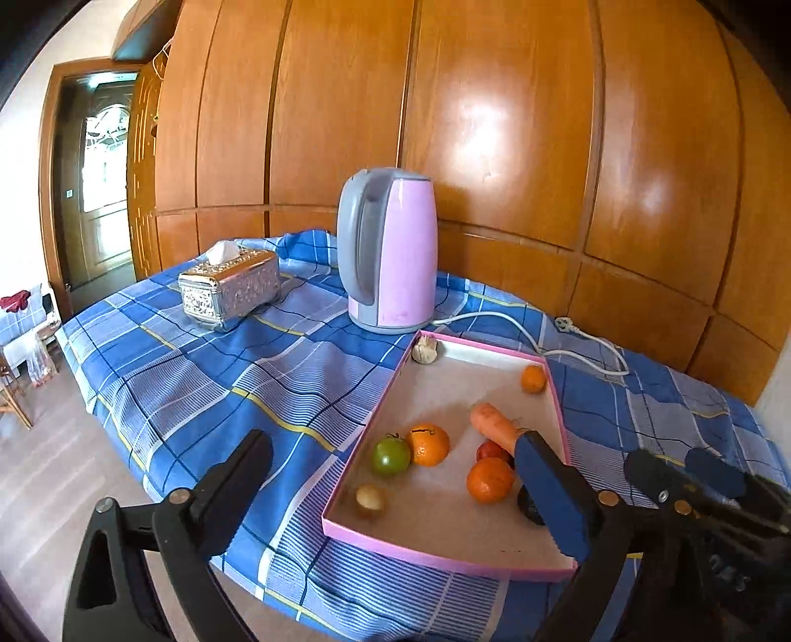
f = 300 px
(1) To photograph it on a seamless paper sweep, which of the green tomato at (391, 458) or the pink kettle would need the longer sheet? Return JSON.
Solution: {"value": "the pink kettle"}
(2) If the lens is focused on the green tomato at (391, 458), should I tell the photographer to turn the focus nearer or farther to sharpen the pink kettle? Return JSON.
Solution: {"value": "farther"}
